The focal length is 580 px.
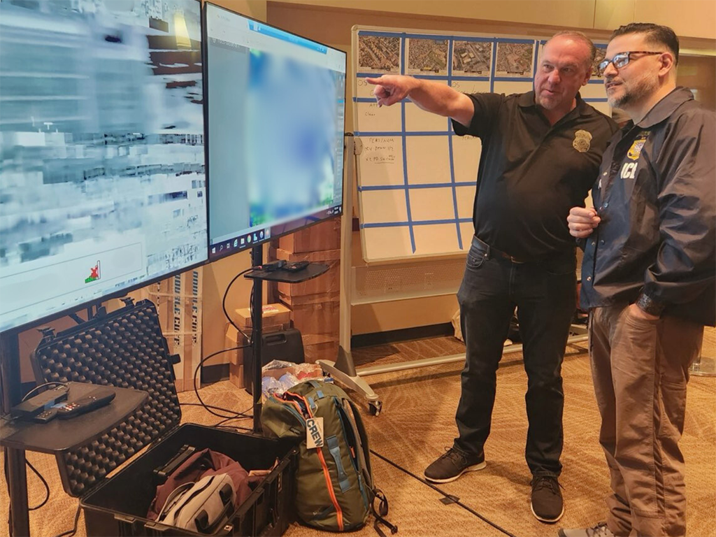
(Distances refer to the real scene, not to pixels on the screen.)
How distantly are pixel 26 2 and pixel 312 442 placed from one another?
4.76 feet

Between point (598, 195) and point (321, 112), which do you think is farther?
point (321, 112)

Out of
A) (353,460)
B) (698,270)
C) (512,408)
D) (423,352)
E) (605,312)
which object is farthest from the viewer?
(423,352)

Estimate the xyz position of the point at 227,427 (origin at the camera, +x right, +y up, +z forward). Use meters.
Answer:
(-0.55, -0.67, 2.43)

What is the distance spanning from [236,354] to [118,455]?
1.48m

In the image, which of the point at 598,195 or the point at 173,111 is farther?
the point at 598,195

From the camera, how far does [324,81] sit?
2.20m

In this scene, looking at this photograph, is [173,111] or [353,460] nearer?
[173,111]

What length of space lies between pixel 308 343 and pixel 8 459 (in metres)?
2.12

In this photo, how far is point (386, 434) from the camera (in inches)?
102

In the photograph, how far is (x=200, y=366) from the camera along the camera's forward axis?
291 cm

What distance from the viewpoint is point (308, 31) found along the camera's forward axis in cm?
318

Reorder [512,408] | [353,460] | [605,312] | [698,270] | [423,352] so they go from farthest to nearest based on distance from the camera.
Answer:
[423,352]
[512,408]
[353,460]
[605,312]
[698,270]

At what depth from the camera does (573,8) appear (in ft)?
12.1

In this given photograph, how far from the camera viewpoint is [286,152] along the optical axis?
78.2 inches

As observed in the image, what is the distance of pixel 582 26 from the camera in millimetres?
3756

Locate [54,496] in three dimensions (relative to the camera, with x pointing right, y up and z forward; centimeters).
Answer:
(-110, -83, 209)

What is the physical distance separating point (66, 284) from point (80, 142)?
28 centimetres

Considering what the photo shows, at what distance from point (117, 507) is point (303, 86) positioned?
1.46m

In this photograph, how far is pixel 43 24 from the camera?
3.39 ft

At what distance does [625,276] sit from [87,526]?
5.26ft

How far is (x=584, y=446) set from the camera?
2.52 metres

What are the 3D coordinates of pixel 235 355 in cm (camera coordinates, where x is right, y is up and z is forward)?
(-64, -46, 303)
